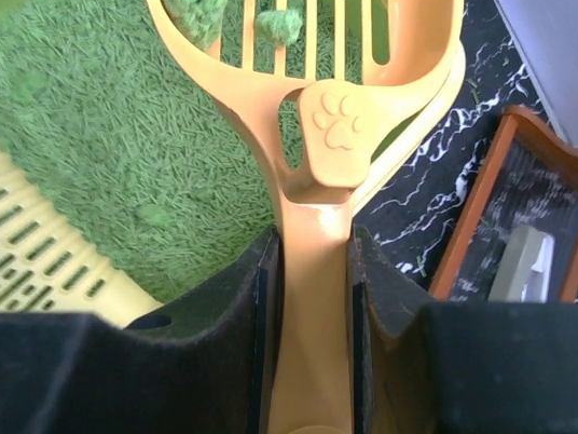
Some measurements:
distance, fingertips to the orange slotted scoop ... 2.0 inches
